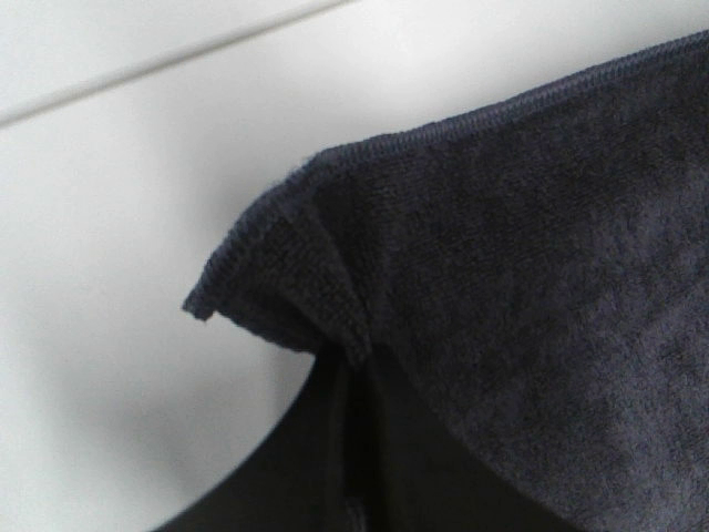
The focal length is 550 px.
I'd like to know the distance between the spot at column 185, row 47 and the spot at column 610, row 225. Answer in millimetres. About 165 millimetres.
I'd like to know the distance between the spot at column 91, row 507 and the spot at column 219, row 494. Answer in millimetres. About 136 millimetres.
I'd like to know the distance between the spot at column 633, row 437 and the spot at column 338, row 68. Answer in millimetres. About 167 millimetres.
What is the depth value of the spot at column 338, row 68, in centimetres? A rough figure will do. The camera is 21 centimetres from the spot at column 338, row 68.
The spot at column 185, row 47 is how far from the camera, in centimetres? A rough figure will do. Close to 20 centimetres.
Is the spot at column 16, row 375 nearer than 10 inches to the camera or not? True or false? true
